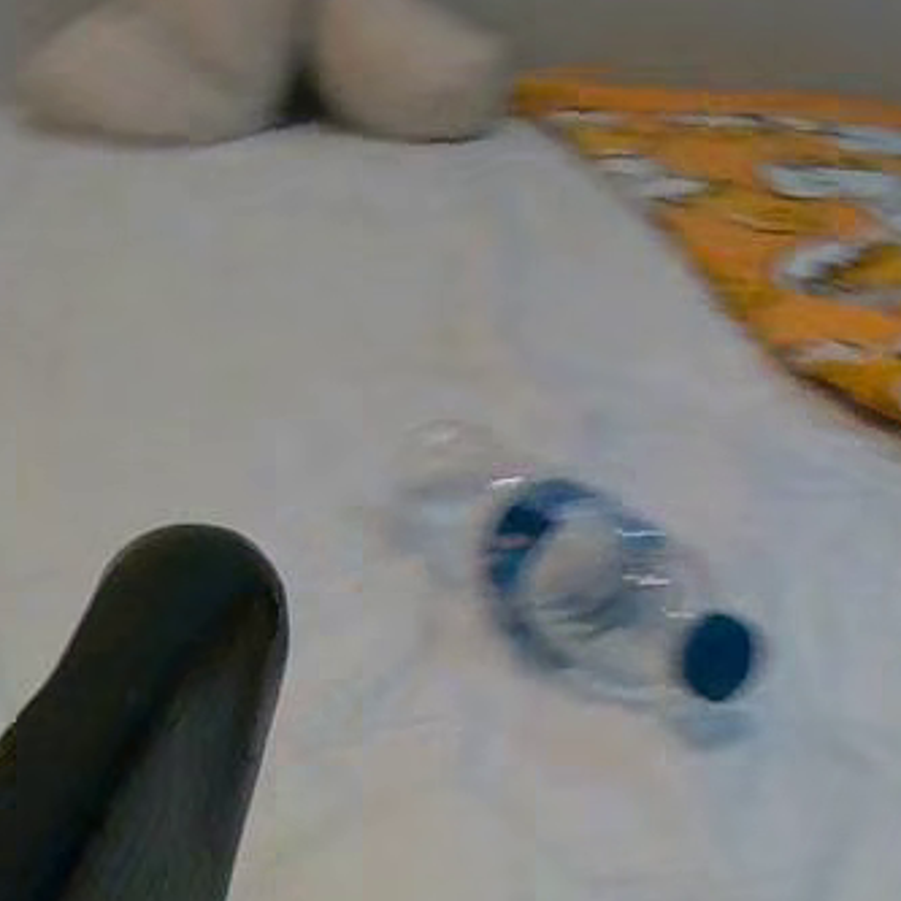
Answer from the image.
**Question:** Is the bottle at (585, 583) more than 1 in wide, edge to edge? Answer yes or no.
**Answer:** Yes.

